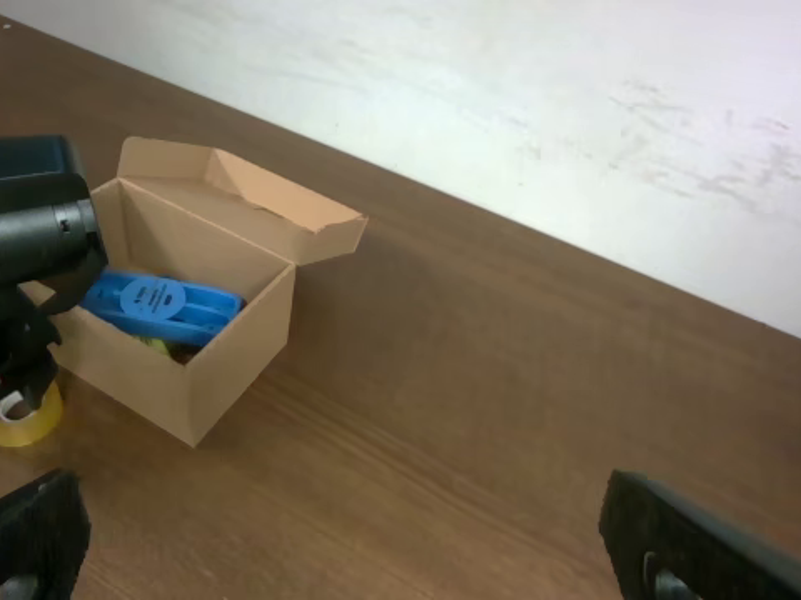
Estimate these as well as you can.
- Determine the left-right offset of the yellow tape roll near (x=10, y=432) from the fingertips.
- My estimate is 9.7 in left.
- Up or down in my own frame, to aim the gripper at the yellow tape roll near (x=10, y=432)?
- The gripper should go down.
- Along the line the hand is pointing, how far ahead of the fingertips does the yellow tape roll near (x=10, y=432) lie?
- Approx. 9.5 in.
